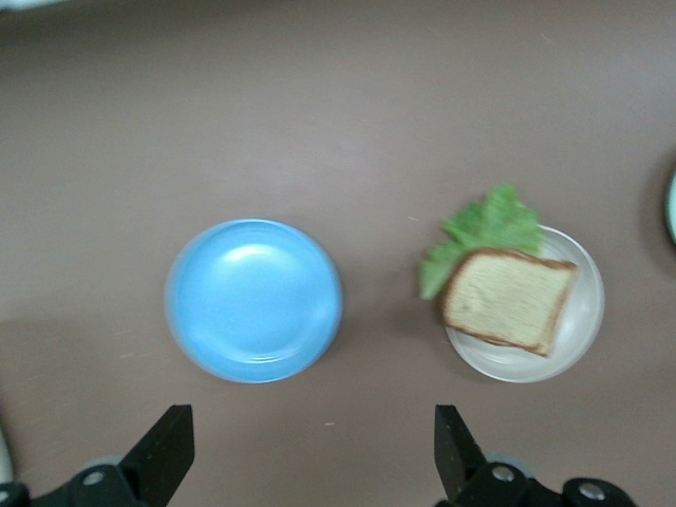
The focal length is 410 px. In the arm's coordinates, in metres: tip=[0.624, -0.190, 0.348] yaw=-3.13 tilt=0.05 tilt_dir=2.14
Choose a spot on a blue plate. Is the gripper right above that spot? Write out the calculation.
Blue plate: pixel (254, 300)
Going straight down, the gripper lands at: (325, 274)
Offset right in the picture ≈ -0.088 m
Offset up in the picture ≈ -0.032 m
Picture right, in the arm's axes = (cos(yaw), sin(yaw)) = (cos(-3.13), sin(-3.13)) = (-1.000, -0.012)
Picture up, in the arm's axes = (-sin(yaw), cos(yaw)) = (0.012, -1.000)
Move = offset right × picture right + offset up × picture up = -0.088 × (-1.000, -0.012) + (-0.032) × (0.012, -1.000) = (0.088, 0.033) m
Goal = tip + move = (0.624, -0.190) + (0.088, 0.033) = (0.712, -0.157) m
Distance to move = √(0.088² + 0.033²) = 0.094 m
Lined up (within 0.02 m)? 0.094 ≥ 0.02, so no
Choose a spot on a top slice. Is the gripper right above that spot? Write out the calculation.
Top slice: pixel (510, 298)
Going straight down, the gripper lands at: (325, 274)
Offset right in the picture ≈ 0.217 m
Offset up in the picture ≈ -0.032 m
Picture right, in the arm's axes = (cos(yaw), sin(yaw)) = (cos(-3.13), sin(-3.13)) = (-1.000, -0.012)
Picture up, in the arm's axes = (-sin(yaw), cos(yaw)) = (0.012, -1.000)
Move = offset right × picture right + offset up × picture up = 0.217 × (-1.000, -0.012) + (-0.032) × (0.012, -1.000) = (-0.217, 0.029) m
Goal = tip + move = (0.624, -0.190) + (-0.217, 0.029) = (0.407, -0.161) m
Distance to move = √((-0.217)² + 0.029²) = 0.219 m
Lined up (within 0.02 m)? 0.219 ≥ 0.02, so no
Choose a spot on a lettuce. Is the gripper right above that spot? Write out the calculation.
Lettuce: pixel (481, 232)
Going straight down, the gripper lands at: (325, 274)
Offset right in the picture ≈ 0.187 m
Offset up in the picture ≈ 0.045 m
Picture right, in the arm's axes = (cos(yaw), sin(yaw)) = (cos(-3.13), sin(-3.13)) = (-1.000, -0.012)
Picture up, in the arm's axes = (-sin(yaw), cos(yaw)) = (0.012, -1.000)
Move = offset right × picture right + offset up × picture up = 0.187 × (-1.000, -0.012) + 0.045 × (0.012, -1.000) = (-0.186, -0.047) m
Goal = tip + move = (0.624, -0.190) + (-0.186, -0.047) = (0.438, -0.237) m
Distance to move = √((-0.186)² + (-0.047)²) = 0.192 m
Lined up (within 0.02 m)? 0.192 ≥ 0.02, so no
